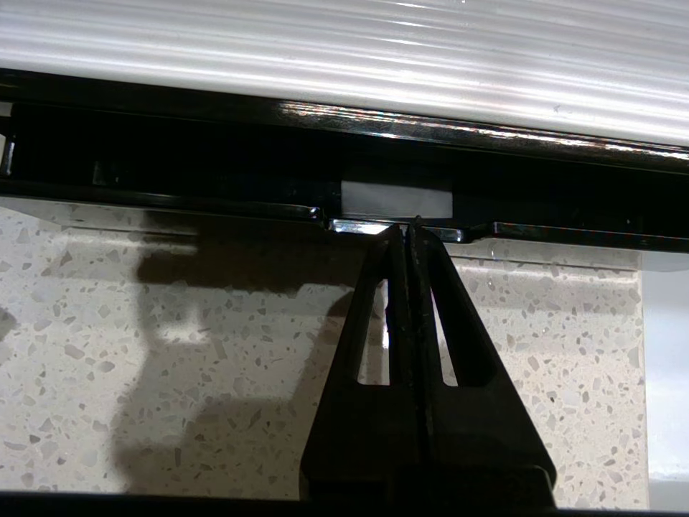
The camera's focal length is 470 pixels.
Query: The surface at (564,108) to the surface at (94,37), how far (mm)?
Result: It's about 112 mm.
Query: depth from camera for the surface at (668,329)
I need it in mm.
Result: Somewhere near 317 mm.
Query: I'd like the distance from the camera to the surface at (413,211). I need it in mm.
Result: Somewhere near 156 mm.
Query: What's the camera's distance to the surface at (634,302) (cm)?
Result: I'd say 17.7 cm.
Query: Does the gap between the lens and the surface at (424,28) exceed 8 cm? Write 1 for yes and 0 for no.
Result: 1
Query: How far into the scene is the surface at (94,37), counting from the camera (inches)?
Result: Somewhere near 4.3 in.
